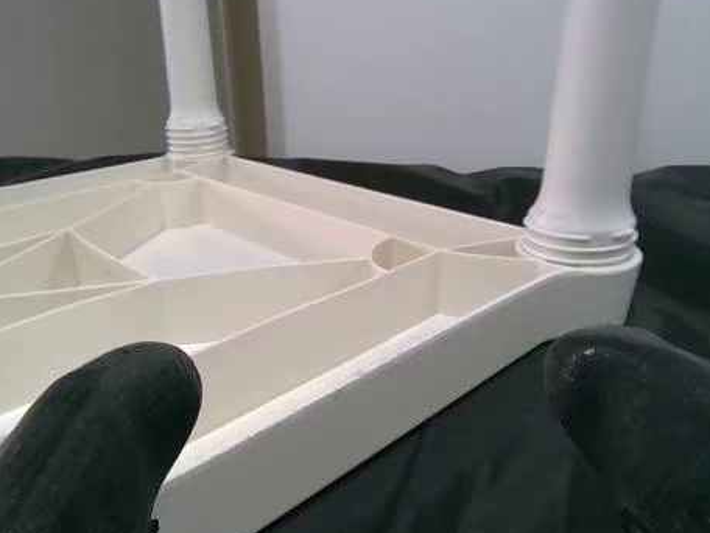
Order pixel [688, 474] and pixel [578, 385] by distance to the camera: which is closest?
pixel [688, 474]
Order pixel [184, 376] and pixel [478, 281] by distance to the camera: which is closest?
pixel [184, 376]
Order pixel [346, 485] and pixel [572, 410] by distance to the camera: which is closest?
pixel [572, 410]
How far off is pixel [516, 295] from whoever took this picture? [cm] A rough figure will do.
roughly 25 cm
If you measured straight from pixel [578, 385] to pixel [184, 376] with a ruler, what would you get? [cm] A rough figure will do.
roughly 6 cm
